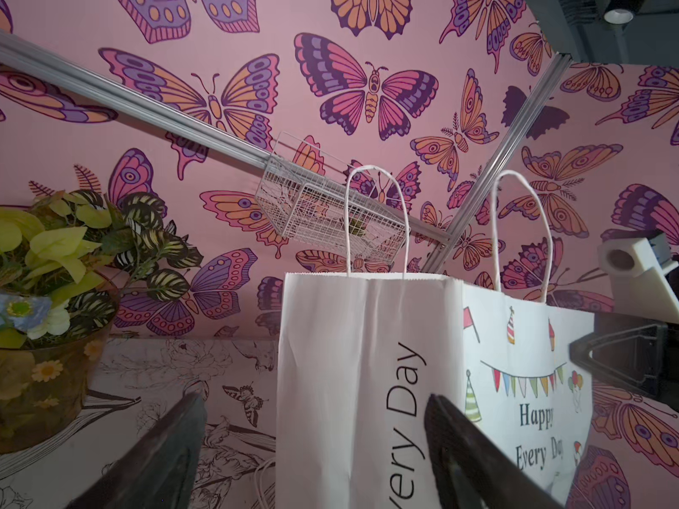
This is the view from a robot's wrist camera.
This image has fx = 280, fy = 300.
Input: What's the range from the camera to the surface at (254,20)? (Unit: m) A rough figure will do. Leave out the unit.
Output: 0.42
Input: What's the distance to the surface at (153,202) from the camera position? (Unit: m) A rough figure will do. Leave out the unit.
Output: 0.44
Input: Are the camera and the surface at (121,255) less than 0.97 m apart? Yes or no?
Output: yes
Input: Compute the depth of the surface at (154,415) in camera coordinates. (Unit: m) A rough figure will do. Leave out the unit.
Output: 0.43
